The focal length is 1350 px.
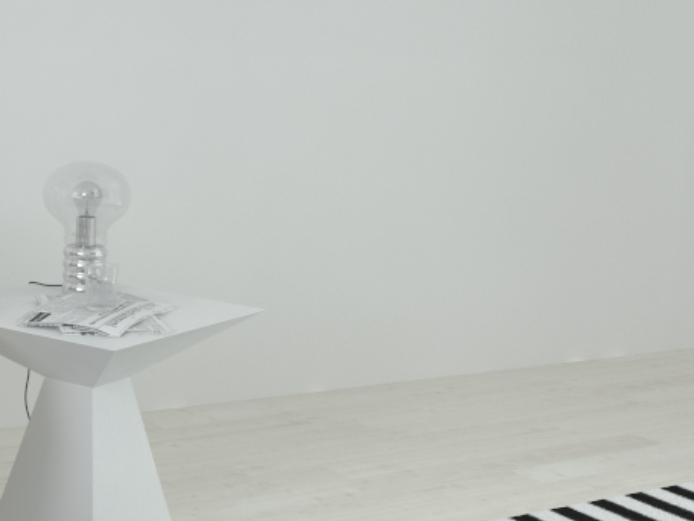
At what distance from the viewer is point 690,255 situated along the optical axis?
515 cm

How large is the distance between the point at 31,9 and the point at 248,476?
131cm

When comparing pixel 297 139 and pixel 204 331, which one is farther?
pixel 297 139

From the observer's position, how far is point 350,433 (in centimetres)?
376

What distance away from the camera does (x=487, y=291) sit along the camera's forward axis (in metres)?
4.55

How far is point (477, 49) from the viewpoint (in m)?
4.35

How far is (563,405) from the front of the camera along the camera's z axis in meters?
4.24

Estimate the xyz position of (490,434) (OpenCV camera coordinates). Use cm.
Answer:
(40, 49, 385)

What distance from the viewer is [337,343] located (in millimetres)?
4203

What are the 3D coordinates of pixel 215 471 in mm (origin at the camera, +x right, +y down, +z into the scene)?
(-327, 523, 3336)

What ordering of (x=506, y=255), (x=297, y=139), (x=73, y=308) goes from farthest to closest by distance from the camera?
(x=506, y=255), (x=297, y=139), (x=73, y=308)

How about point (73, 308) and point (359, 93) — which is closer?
point (73, 308)

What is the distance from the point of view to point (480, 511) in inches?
126

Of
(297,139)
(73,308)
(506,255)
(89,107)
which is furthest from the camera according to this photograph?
(506,255)

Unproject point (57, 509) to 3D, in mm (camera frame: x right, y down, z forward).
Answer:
(-565, 486, 2592)

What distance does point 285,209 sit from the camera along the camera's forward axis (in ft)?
13.1

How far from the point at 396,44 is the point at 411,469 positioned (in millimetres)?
1368

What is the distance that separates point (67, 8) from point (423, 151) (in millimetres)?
1305

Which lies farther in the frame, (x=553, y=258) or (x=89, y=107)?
(x=553, y=258)

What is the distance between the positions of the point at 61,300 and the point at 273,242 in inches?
56.8

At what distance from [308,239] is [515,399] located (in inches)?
32.5

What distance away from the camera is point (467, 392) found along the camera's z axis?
4.32m

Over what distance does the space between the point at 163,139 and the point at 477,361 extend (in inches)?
56.8
